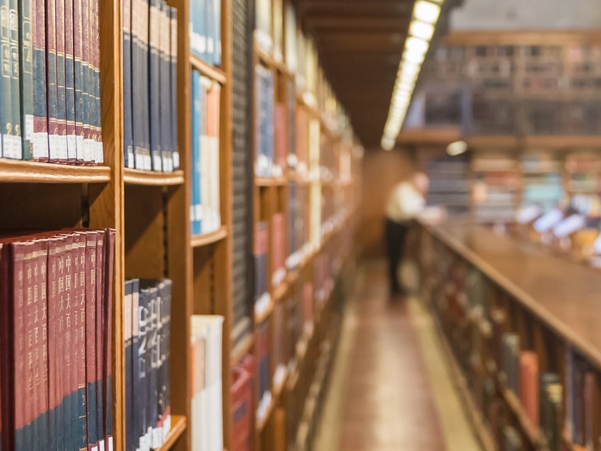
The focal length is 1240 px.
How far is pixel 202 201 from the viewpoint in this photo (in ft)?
8.36

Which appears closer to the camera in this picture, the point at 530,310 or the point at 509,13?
the point at 530,310

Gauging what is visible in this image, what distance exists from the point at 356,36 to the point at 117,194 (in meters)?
5.18

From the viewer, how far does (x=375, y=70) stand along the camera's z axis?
28.0ft

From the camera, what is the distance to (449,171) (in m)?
20.9

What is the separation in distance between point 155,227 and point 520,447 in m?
3.46

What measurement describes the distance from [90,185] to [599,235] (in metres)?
11.3

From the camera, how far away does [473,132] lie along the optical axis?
20.1 metres

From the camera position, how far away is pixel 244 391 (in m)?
3.29

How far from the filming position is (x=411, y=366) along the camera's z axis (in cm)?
990

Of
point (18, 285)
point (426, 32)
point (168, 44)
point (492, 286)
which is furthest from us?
point (492, 286)

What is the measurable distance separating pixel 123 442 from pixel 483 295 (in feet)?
19.1

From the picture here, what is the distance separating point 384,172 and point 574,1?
4304mm

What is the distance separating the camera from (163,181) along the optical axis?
208 centimetres

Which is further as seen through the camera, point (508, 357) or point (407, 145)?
point (407, 145)

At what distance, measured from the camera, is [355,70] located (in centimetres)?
849

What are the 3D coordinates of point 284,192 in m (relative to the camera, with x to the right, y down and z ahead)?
(-0.06, -0.12, 4.74)

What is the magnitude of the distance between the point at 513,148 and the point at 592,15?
111 inches

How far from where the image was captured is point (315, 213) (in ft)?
22.4

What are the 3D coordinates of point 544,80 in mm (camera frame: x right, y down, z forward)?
(4063, -2404, 20726)

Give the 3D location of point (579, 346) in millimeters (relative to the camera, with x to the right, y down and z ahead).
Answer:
(749, 326, 3299)

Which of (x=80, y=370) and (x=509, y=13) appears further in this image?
(x=509, y=13)

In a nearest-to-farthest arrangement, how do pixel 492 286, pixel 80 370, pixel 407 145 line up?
1. pixel 80 370
2. pixel 492 286
3. pixel 407 145
